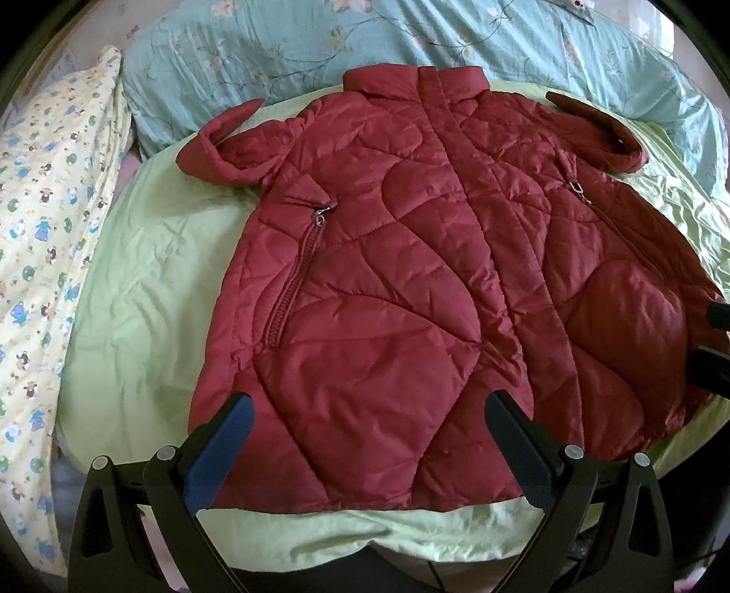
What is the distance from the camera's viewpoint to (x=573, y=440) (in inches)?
5.43

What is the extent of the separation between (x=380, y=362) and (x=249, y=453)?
11.6 centimetres

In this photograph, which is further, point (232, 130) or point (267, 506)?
point (232, 130)

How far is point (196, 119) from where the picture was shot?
48.8 cm

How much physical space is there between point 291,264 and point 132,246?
326mm

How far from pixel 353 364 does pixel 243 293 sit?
0.109 m

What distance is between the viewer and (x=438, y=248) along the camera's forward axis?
230 mm

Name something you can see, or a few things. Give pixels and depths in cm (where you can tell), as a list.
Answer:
- dark red quilted coat (411,274): 22.0 cm
- teal floral quilt (320,50)
- light green sheet (151,292): 29.1 cm
- yellow patterned pillow (50,219)

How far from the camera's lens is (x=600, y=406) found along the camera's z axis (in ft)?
0.463

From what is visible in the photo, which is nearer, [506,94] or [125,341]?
[125,341]

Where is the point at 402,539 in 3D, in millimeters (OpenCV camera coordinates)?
(29, 197, 177)

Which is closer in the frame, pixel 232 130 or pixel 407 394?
pixel 407 394

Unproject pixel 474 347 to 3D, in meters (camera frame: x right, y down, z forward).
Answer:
(0.076, 0.031, 0.191)

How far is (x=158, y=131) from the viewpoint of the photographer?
18.69 inches

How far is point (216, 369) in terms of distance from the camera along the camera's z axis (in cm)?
19.2

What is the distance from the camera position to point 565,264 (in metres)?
0.207

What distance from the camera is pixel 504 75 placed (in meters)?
0.425

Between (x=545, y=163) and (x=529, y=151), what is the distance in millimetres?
27
